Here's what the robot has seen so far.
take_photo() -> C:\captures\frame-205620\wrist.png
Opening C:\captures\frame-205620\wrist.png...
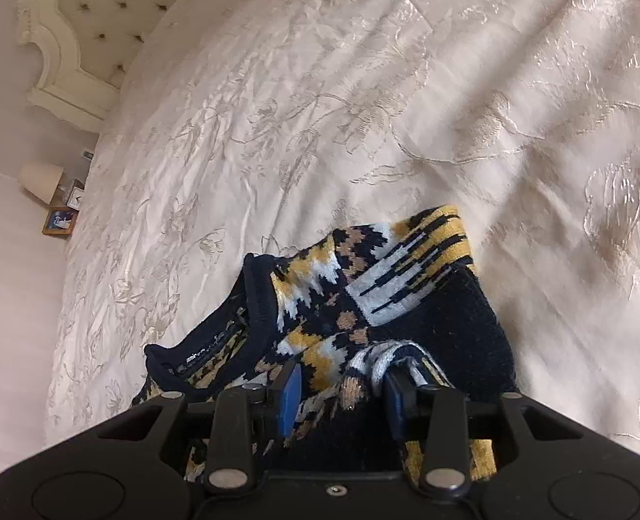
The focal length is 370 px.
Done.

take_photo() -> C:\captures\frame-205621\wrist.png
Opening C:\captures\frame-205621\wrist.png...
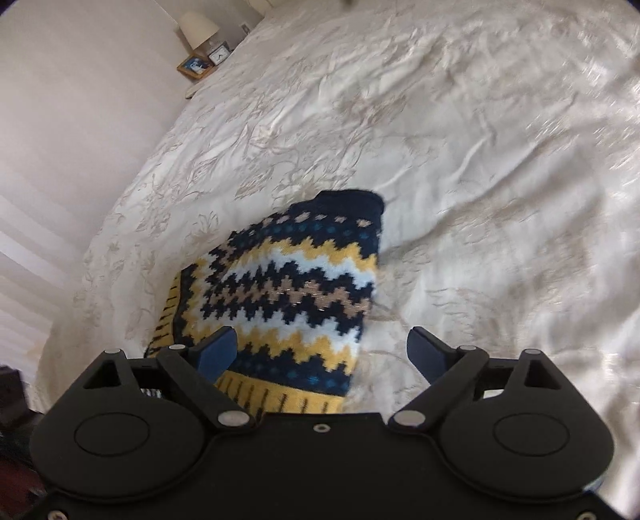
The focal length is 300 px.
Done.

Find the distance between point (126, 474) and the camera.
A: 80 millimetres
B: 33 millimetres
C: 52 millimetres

B

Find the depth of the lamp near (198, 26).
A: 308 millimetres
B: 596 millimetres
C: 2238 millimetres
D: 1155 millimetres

D

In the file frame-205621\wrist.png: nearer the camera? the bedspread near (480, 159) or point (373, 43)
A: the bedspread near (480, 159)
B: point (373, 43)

A

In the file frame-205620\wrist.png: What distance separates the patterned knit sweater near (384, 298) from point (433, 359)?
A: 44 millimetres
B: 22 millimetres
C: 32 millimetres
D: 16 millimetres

A

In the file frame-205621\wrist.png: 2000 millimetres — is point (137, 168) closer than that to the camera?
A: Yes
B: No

A

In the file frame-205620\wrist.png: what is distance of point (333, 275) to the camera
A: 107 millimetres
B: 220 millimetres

B

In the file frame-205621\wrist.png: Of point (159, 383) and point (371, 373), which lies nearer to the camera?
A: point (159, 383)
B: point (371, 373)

A

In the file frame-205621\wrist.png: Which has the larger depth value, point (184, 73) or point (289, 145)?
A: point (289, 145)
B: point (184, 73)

B

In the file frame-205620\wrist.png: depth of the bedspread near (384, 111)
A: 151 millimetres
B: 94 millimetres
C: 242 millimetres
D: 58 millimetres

C

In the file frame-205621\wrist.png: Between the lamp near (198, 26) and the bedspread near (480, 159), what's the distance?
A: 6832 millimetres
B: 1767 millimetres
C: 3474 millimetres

B

